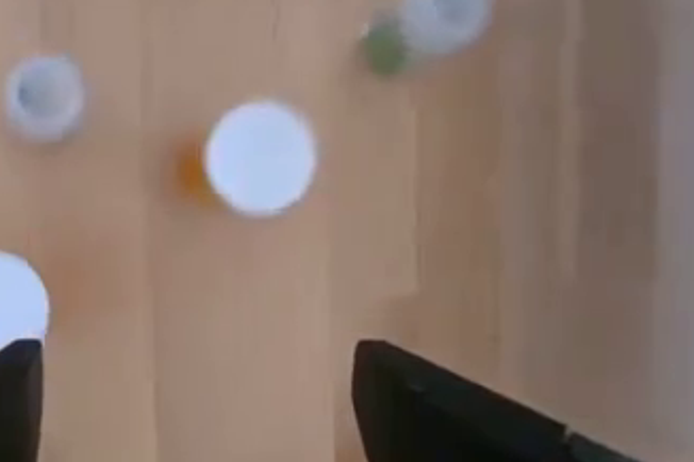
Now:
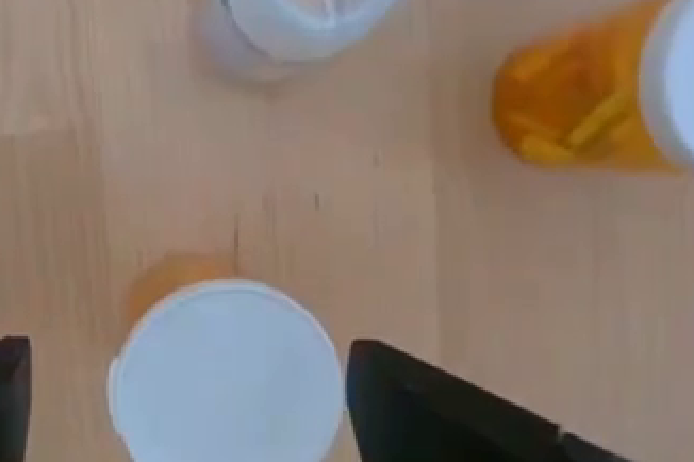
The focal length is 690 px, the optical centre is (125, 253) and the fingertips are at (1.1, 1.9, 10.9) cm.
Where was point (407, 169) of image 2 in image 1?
[129, 200]
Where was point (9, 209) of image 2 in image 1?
out of view
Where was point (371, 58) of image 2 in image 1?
[101, 133]
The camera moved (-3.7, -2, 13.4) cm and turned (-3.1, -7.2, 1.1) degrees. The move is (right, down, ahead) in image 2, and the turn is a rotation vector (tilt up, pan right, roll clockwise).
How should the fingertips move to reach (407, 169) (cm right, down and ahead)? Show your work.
Match in image 1: (129, 200)
Lens distortion: small
Corrected for the turn = (129, 200) rotated by (3.1, 7.2, -1.1) degrees = (215, 161)
Disparity in x = 215 − 407 = -192 px
Pixels from centre = 215 − 125 = 90 px
Depth = (focal length × move right − pixels from centre × move ahead) / disparity = (690 × (-3.7) − 90 × 13.4) / (-192) = (-2553 − 1206) / (-192) = -3759 / (-192) = 19.6 cm
Right of the camera = (x − centre x) × depth / focal length = (407 − 125) × 19.6 / 690 = 8.0 cm
Down from the camera = (y − centre y) × depth / focal length = (169 − 253) × 19.6 / 690 = -2.4 cm
Offset = (right, down, depth) − fingertips = (8.0, -2.4, 19.6) − (1.1, 1.9, 10.9) = (6.9, -4.3, 8.7) cm
Would closing now pinch that exact spot? no
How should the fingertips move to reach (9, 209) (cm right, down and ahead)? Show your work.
Match in image 1: out of view, so can't triangulate
Estimated depth ≈ 19.3 cm
Right of the camera = (x − centre x) × depth / focal length = (9 − 125) × 19.3 / 690 = -3.2 cm
Down from the camera = (y − centre y) × depth / focal length = (209 − 253) × 19.3 / 690 = -1.2 cm
Offset = (right, down, depth) − fingertips = (-3.2, -1.2, 19.3) − (1.1, 1.9, 10.9) = (-4.3, -3.1, 8.4) cm
Would closing now pinch that exact spot? no
